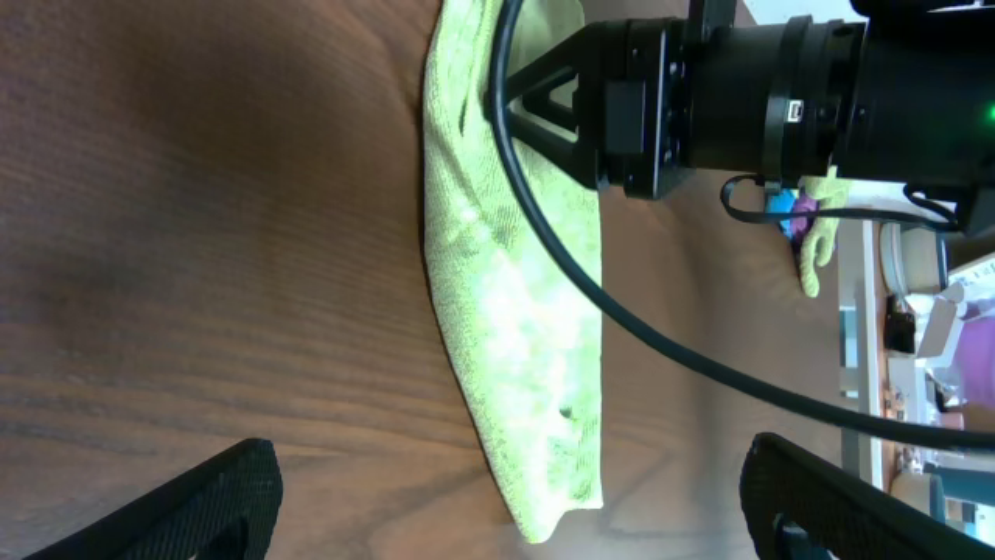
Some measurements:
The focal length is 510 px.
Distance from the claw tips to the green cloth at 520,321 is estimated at 7.0 inches.
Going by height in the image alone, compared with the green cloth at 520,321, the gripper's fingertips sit lower.
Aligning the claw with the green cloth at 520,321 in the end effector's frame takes 0.4 inches right and 2.6 inches down.
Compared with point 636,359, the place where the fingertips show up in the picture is lower.
